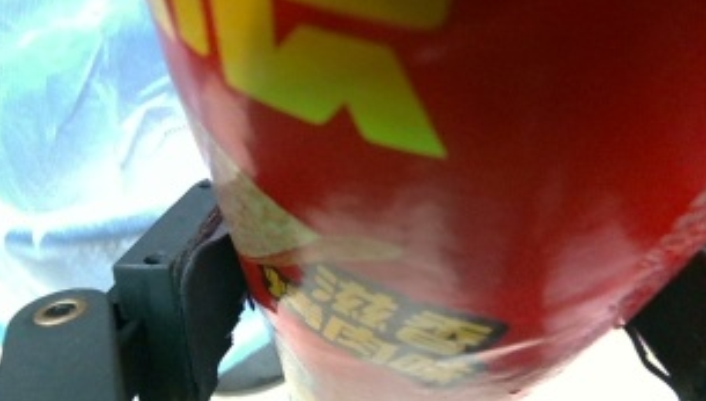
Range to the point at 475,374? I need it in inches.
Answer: Looks like 2.7 inches.
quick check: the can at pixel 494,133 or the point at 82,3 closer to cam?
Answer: The can at pixel 494,133, by the look of it.
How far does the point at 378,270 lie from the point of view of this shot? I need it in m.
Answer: Roughly 0.054 meters from the viewpoint.
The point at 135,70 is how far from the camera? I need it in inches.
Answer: Around 13.8 inches.
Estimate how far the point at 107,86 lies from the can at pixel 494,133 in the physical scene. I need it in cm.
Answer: About 35.8 centimeters.
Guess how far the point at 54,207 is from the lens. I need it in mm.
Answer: Roughly 339 millimeters.
